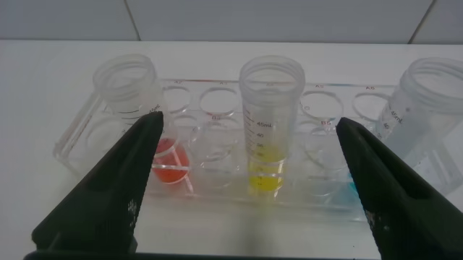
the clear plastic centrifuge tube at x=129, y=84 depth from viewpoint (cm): 11.6
